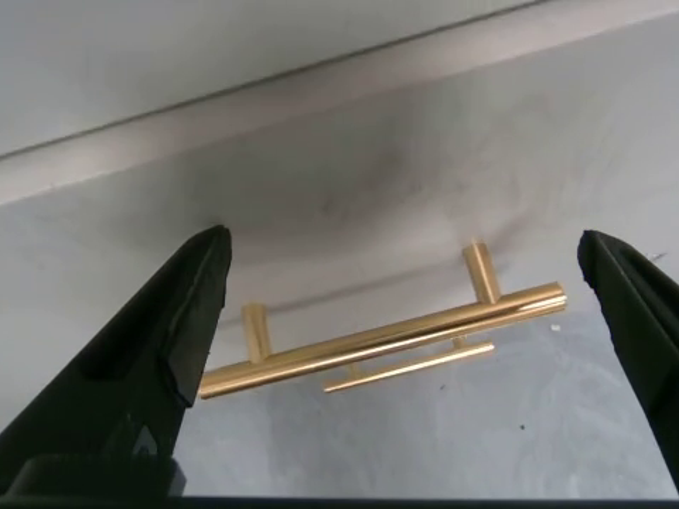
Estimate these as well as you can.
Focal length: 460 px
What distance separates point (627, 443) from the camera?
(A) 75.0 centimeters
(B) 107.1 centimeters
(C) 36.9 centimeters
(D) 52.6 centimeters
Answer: D
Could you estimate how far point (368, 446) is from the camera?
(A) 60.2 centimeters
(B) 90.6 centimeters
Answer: A
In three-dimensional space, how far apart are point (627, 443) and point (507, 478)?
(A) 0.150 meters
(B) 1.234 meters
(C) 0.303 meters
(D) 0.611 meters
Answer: A
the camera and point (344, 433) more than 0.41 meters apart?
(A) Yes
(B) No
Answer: A
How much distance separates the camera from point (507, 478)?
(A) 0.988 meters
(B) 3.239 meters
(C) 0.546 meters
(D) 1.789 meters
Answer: C
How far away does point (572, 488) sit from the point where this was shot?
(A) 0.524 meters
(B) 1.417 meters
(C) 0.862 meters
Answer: A
